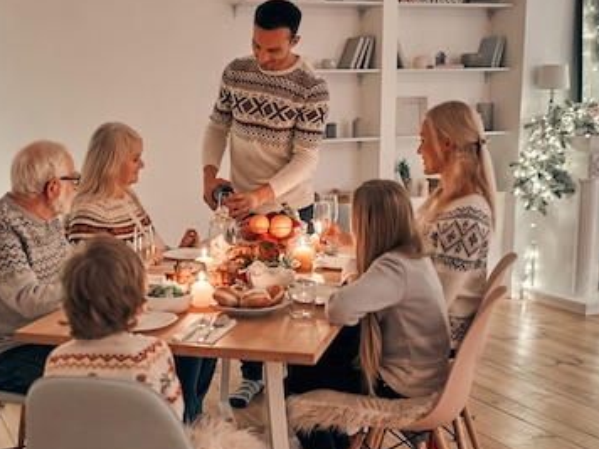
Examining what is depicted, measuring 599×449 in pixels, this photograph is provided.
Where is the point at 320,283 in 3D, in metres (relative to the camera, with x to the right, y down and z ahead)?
(0.07, 0.19, 2.58)

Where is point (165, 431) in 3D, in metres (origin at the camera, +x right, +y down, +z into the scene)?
(-0.25, 0.39, 1.48)

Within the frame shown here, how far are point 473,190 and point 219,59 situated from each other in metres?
2.58

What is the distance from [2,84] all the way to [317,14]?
1.99m

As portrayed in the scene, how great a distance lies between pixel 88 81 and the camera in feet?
14.7

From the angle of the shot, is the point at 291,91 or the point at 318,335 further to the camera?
the point at 291,91

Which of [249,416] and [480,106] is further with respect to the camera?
[480,106]

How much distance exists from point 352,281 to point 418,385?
356 millimetres

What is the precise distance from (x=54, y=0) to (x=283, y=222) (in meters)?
2.51

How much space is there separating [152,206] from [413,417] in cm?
280

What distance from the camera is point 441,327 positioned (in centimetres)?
231

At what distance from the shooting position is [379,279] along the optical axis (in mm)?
2173

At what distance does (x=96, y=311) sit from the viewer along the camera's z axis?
5.23 feet

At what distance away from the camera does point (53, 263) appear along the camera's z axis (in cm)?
253

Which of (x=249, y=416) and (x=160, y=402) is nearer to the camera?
(x=160, y=402)

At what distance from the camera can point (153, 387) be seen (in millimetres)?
1610

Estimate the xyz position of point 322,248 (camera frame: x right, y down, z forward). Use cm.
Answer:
(8, 9, 303)

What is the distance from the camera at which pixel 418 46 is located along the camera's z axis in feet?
17.9

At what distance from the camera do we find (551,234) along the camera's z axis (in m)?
5.52

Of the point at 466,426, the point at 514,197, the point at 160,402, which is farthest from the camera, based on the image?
the point at 514,197

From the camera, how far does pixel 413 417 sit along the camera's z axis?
7.45 feet

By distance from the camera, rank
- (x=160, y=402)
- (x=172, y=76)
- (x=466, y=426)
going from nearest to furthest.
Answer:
(x=160, y=402) < (x=466, y=426) < (x=172, y=76)

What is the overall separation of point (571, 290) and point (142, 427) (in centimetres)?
439
